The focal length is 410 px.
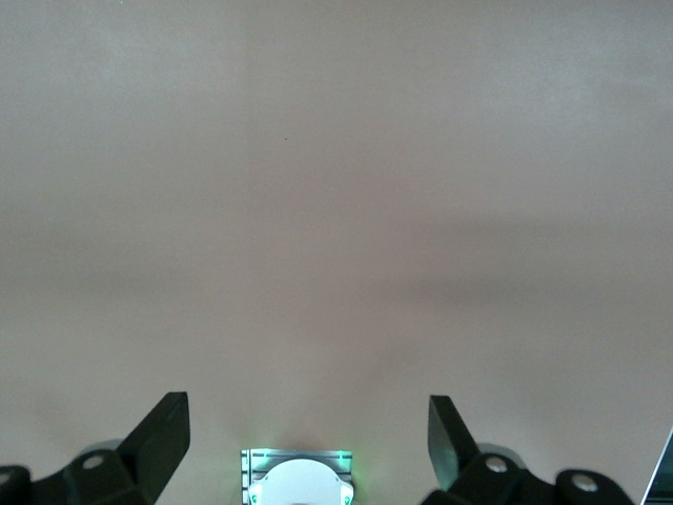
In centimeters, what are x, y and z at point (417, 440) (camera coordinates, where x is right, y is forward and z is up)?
(14.0, 71.9, -33.1)

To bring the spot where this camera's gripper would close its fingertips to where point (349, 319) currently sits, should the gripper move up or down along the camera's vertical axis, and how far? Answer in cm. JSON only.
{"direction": "down", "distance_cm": 4.2}

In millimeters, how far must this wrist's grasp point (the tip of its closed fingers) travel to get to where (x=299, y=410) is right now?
567

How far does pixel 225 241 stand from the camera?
590 millimetres

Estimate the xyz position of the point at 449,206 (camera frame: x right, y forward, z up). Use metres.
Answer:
(0.159, 0.586, 0.068)

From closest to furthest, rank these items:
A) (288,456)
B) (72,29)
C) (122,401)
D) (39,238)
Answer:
1. (72,29)
2. (39,238)
3. (122,401)
4. (288,456)

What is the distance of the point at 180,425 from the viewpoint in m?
0.14

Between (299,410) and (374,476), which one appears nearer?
(299,410)

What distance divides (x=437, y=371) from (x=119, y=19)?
674 mm

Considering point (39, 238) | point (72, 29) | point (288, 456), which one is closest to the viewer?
point (72, 29)

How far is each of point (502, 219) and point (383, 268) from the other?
188 mm

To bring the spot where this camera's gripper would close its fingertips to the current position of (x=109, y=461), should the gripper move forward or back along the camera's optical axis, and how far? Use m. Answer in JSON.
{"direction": "back", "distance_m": 0.060}

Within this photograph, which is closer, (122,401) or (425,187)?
(425,187)

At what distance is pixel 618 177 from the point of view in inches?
22.85

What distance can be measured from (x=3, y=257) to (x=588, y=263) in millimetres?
871

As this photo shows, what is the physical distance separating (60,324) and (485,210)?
0.67 m

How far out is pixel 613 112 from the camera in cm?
55.1

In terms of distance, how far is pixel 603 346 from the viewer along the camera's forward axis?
2.201ft

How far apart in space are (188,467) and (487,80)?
0.79m

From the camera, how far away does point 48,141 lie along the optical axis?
21.14 inches

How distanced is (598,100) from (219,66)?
0.51 metres

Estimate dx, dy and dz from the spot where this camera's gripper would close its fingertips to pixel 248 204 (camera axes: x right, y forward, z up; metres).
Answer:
(-0.117, 0.410, 0.129)

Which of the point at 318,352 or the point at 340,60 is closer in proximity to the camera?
the point at 340,60

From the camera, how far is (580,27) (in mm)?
516

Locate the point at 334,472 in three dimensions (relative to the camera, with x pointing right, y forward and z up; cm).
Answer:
(-0.8, 72.0, -38.9)

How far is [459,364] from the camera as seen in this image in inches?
26.43

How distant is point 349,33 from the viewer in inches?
20.03
